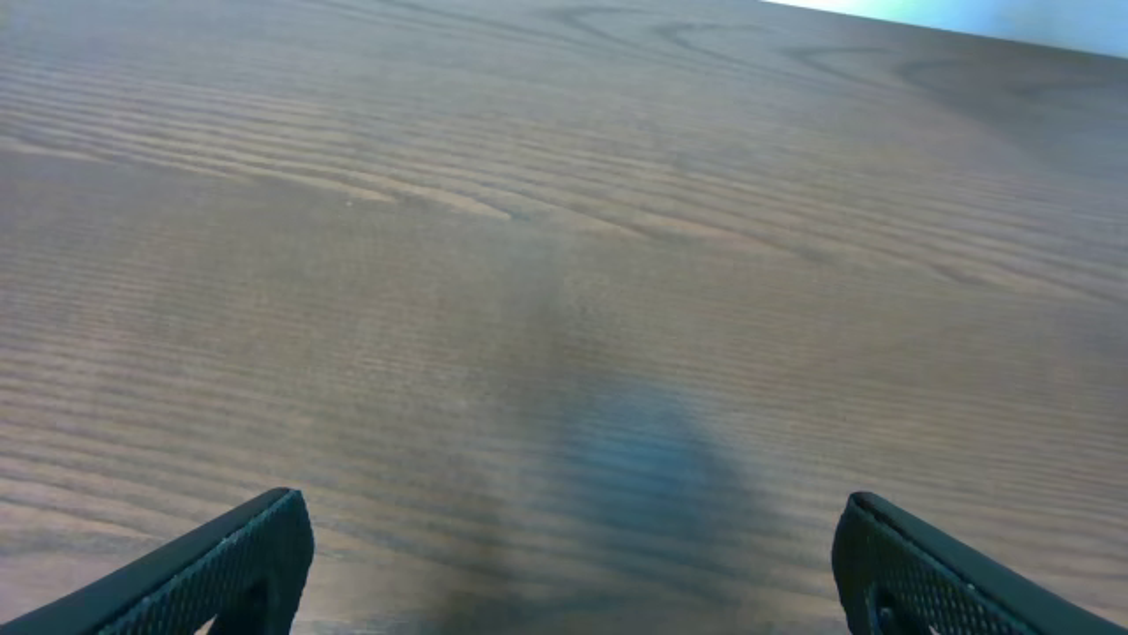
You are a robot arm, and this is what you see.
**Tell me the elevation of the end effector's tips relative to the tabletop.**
The tool tip's height over the tabletop is 114 mm.

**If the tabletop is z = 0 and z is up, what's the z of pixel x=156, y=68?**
Relative to the tabletop, the height of pixel x=156, y=68 is 0 mm.

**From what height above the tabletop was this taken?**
The lens's height over the tabletop is 209 mm.

